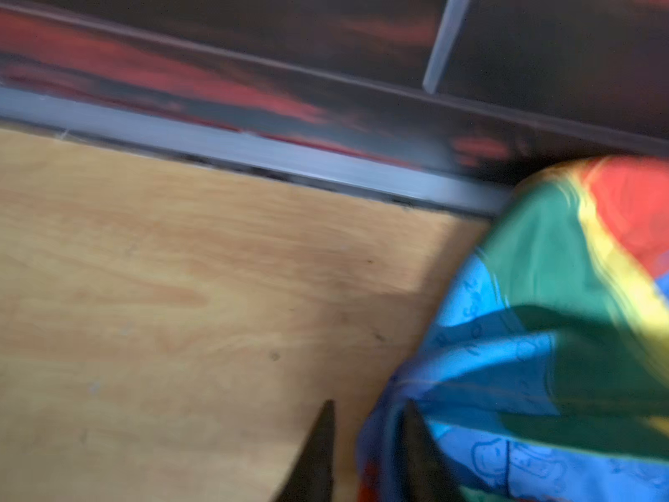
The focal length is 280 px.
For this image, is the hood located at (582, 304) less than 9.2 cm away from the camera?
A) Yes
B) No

B

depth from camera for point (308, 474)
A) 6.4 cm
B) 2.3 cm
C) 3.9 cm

A

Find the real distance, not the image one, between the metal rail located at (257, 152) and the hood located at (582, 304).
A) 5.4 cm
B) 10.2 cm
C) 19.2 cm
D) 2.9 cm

C

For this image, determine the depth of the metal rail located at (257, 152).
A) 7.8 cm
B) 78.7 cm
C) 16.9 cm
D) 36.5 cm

C

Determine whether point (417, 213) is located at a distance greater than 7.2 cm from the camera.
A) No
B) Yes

B

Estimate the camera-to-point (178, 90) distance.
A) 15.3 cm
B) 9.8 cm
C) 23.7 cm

A

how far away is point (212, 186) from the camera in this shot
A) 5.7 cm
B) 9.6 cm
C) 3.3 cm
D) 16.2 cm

D

